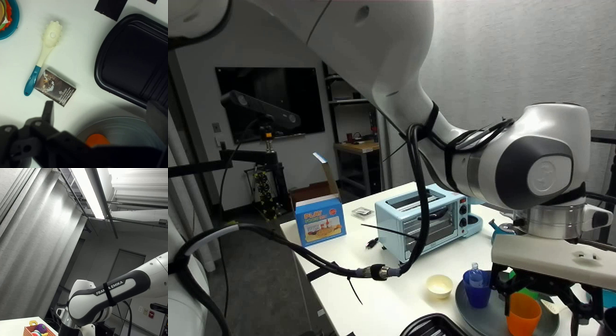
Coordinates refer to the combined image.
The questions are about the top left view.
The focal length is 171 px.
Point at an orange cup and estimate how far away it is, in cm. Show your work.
Location: (97, 139)
Endpoints: (85, 141), (106, 138)
Apparent size = √((106 − 85)² + (141 − 138)²) = 21 px
Actual size ≈ 4.7 cm
Distance = focal length × actual size / apparent size = 171 × 4.7 / 21 = 38.3 cm
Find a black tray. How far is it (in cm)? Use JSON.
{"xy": [145, 58], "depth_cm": 34.1}
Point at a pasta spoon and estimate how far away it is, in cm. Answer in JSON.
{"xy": [44, 52], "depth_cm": 34.4}
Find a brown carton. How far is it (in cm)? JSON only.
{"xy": [56, 87], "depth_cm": 34.9}
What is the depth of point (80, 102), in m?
0.377
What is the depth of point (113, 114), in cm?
38.1
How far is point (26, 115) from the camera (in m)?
0.389
